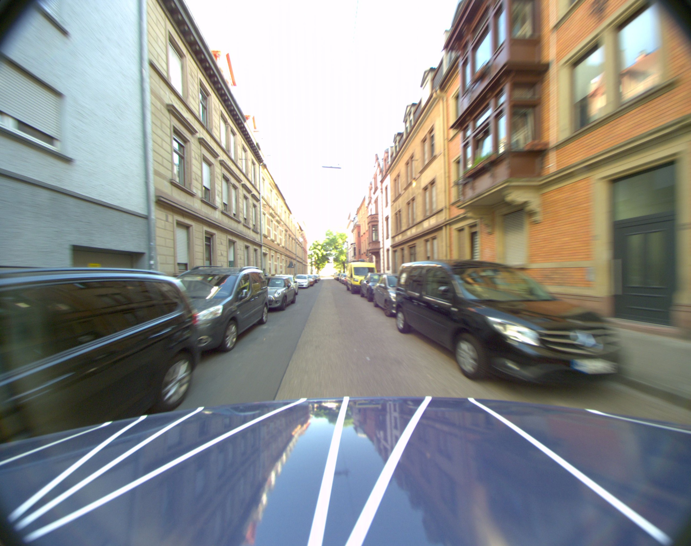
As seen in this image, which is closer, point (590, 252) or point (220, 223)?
point (590, 252)

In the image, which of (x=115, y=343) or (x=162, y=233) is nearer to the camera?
(x=115, y=343)

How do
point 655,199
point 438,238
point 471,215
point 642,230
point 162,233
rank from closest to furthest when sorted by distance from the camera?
point 642,230 → point 655,199 → point 162,233 → point 471,215 → point 438,238

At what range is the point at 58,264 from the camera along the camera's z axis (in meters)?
5.10

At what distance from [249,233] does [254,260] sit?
2.42 metres

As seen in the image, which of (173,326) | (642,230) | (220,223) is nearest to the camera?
(173,326)

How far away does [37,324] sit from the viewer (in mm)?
1593

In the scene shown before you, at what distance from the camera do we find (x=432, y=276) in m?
4.64

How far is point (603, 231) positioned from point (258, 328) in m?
9.26

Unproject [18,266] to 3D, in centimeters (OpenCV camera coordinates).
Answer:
(-601, -16, 444)

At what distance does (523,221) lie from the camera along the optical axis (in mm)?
8146

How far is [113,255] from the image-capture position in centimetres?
643

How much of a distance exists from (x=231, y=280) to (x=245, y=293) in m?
0.51

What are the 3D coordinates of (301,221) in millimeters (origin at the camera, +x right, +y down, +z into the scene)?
(-10173, -12248, 54569)

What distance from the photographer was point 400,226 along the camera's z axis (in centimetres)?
2181

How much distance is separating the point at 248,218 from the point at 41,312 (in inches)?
679

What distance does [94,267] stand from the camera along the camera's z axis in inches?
247

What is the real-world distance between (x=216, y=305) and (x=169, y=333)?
2332 millimetres

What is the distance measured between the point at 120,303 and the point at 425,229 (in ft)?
51.6

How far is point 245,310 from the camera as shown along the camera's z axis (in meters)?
5.94

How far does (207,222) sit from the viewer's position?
36.3ft

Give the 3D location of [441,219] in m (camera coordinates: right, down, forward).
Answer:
(5.29, -3.14, 13.58)

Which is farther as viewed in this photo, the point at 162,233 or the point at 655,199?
the point at 162,233
